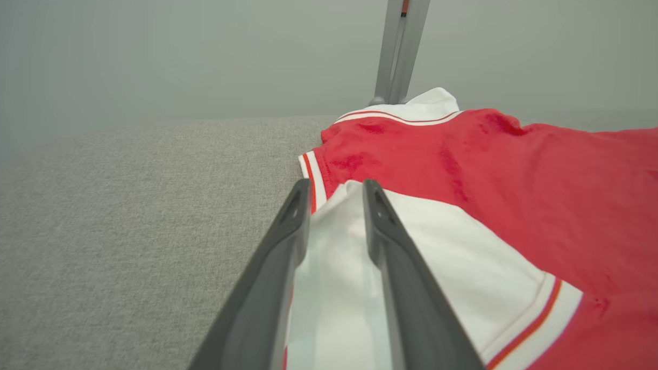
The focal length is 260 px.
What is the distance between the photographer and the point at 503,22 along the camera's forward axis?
0.51 metres

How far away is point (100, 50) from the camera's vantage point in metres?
0.47

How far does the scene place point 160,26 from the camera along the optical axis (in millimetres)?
459

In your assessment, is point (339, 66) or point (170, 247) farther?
point (339, 66)

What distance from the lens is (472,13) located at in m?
0.50

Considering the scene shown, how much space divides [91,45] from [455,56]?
0.73 m

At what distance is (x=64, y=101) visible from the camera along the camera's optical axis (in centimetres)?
52.7

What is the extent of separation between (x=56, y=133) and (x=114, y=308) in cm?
69.1

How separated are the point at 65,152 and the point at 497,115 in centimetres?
43.8

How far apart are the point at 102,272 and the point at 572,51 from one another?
894 millimetres

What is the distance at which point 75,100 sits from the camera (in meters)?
0.53

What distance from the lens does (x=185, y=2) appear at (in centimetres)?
43.8

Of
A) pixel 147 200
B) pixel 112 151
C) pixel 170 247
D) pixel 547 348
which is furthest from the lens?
pixel 112 151

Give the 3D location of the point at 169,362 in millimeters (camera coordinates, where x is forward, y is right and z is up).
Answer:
(126, -77, -86)

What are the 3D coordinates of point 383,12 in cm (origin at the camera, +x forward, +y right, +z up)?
(48.9, 10.5, 33.5)

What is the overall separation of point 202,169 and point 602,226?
31.7 cm

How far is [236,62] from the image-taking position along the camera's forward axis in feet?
1.71

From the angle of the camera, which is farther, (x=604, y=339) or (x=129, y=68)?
(x=129, y=68)

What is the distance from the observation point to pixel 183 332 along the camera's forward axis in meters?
0.14

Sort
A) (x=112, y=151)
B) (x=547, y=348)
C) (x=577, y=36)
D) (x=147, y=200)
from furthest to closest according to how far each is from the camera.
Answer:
(x=577, y=36)
(x=112, y=151)
(x=147, y=200)
(x=547, y=348)

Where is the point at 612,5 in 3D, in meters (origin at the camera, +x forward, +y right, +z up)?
(0.504, 0.608, 0.384)

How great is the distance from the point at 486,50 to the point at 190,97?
2.149 feet

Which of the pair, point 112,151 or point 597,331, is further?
point 112,151
